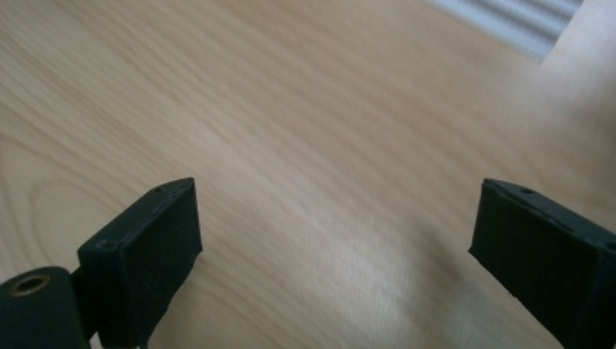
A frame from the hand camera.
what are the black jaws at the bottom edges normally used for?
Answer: gripping objects
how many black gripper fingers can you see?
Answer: two
What is the direct line distance between the spot at (507, 18) and the surface at (413, 22)?
Answer: 54 millimeters
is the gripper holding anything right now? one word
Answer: no
